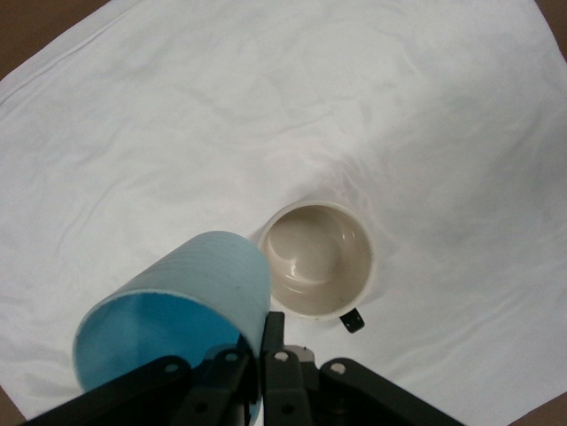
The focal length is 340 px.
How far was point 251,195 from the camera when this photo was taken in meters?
0.338

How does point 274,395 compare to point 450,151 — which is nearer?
point 274,395

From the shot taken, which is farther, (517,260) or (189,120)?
(517,260)

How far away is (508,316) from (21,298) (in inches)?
19.74

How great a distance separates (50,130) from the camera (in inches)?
12.70

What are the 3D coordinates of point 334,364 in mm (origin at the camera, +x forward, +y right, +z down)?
(112, 16, 48)

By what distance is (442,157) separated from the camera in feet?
1.117

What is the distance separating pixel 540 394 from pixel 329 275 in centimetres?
27.4

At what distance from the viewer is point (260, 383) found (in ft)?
0.419

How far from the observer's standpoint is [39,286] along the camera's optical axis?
1.116 feet

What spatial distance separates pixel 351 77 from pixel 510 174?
0.188 m

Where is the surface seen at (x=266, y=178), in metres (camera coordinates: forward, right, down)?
(0.336, -0.020, -0.037)

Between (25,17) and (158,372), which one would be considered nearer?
(158,372)

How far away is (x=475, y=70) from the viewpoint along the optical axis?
0.332m

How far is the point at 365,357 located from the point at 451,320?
0.323 feet

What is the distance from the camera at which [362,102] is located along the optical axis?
332 mm

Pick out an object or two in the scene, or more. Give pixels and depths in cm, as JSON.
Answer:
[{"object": "mug", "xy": [319, 259], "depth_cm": 34.3}, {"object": "cup", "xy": [177, 311], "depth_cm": 18.9}]

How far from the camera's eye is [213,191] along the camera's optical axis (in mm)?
336
